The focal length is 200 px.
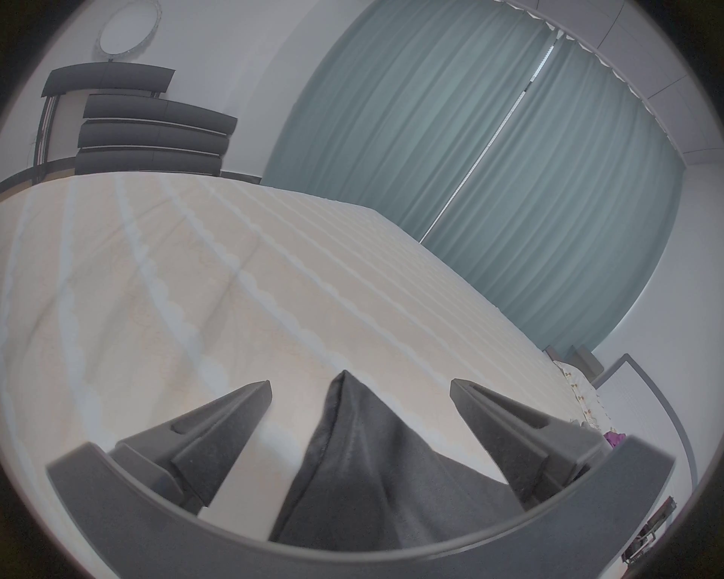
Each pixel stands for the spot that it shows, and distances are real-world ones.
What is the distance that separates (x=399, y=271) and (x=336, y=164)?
1.408 meters

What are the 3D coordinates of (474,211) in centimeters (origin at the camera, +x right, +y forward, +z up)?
(73.8, 111.7, 51.2)

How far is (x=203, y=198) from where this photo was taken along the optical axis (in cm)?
23.5

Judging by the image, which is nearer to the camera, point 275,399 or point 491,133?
point 275,399

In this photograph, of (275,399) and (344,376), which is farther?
(344,376)

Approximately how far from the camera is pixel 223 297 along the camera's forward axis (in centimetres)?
14.3

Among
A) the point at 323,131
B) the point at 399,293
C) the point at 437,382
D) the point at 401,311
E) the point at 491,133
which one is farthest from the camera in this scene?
the point at 323,131

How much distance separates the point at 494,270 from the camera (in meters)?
1.160

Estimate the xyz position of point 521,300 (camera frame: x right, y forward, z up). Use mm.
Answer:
(1126, 1137, -78)

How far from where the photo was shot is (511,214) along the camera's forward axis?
1.020 metres

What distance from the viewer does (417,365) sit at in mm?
213

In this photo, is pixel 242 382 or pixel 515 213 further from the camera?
pixel 515 213

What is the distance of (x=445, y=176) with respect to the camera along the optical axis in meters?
1.131

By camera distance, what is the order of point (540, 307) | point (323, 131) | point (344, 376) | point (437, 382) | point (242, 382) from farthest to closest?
1. point (323, 131)
2. point (540, 307)
3. point (437, 382)
4. point (344, 376)
5. point (242, 382)

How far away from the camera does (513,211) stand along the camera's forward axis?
3.309 ft

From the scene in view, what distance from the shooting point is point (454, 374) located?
0.238m

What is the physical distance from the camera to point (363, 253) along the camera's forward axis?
40.6cm

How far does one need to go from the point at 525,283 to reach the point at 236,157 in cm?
253.9

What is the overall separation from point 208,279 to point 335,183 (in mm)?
1572

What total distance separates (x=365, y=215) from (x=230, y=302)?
2.463ft

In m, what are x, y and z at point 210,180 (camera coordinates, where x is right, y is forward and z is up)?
(-0.295, 0.293, 0.213)

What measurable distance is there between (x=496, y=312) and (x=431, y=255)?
442 millimetres

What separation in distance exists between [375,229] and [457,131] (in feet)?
3.512
